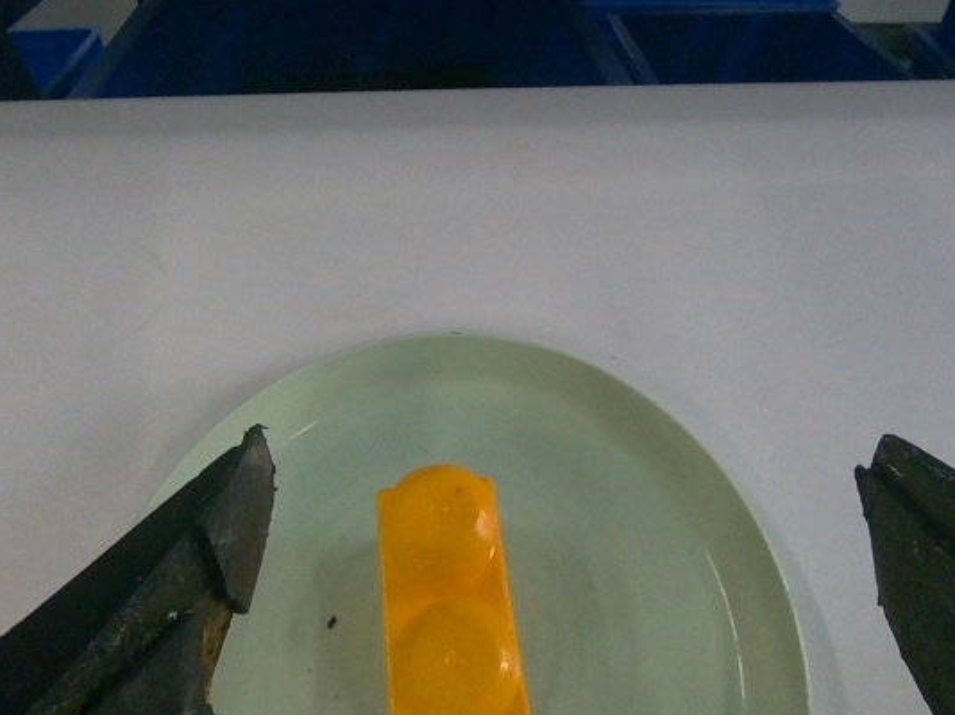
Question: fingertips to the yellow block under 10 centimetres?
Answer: Yes.

